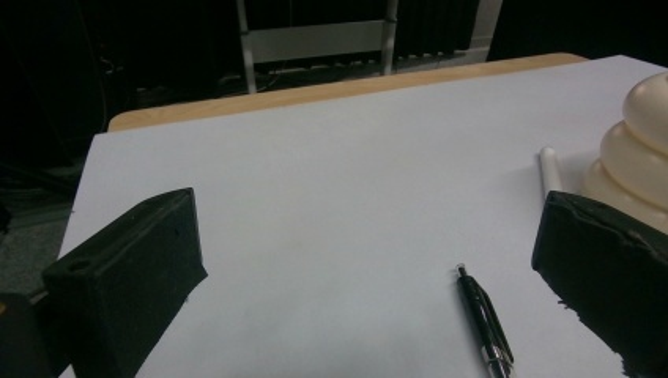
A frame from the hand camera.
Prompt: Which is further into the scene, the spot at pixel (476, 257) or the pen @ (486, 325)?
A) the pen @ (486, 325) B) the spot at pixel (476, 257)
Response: B) the spot at pixel (476, 257)

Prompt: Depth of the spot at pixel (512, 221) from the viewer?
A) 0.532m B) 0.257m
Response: B) 0.257m

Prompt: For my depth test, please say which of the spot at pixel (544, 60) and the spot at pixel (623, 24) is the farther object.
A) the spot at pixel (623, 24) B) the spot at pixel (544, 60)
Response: A) the spot at pixel (623, 24)

